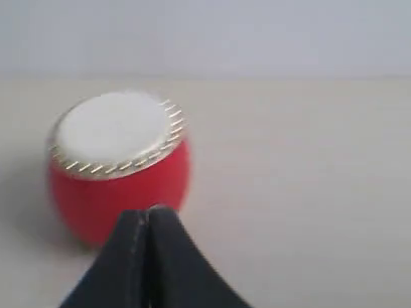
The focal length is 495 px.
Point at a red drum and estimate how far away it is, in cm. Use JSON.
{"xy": [119, 161], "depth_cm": 40.9}
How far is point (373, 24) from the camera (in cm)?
59.8
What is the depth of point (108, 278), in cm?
8.5
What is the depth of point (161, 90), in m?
0.680
